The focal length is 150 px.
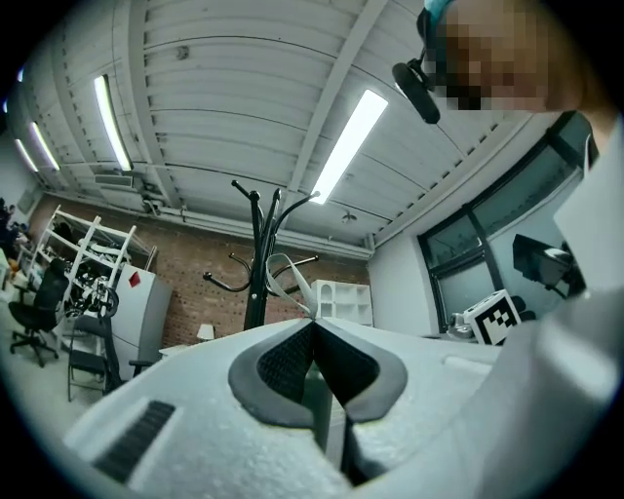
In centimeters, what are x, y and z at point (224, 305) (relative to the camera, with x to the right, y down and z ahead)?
(-124.6, 84.1, 182.9)

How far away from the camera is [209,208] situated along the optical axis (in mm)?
2227

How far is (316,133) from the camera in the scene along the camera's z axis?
1125 mm

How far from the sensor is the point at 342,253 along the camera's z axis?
2772 millimetres

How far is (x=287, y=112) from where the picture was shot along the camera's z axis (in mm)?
1083

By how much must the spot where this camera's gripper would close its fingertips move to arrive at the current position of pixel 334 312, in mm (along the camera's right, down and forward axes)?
(316, 916, 1931)

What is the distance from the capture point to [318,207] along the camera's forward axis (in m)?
2.231

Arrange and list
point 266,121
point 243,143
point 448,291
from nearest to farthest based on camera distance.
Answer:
point 266,121, point 243,143, point 448,291

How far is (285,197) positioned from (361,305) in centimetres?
215.3

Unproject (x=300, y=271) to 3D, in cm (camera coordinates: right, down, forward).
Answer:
(-20.4, 42.7, 247.5)

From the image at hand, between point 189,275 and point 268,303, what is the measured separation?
4.186 feet

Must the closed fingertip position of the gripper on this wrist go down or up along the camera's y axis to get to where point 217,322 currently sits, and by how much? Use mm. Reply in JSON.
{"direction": "down", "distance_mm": 996}

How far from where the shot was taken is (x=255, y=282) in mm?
355

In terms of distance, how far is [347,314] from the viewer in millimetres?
2227

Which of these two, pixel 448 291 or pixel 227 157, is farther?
pixel 448 291

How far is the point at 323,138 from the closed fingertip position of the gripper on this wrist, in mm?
1675

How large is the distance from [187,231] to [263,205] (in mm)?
1408

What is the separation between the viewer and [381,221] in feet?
8.112

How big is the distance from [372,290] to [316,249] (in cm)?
140.0

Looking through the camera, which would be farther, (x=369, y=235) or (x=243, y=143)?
(x=369, y=235)

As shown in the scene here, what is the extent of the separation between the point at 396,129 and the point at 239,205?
2339 mm

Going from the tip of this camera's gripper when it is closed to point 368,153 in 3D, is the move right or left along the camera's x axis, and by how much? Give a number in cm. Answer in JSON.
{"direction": "right", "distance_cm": 60.4}

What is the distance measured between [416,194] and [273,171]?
6.683 feet

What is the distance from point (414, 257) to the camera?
6.614 ft

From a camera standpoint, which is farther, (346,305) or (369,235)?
(369,235)

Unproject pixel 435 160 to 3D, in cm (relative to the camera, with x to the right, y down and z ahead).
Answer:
(149.3, -105.1, 133.8)

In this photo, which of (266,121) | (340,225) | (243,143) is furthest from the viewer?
(340,225)
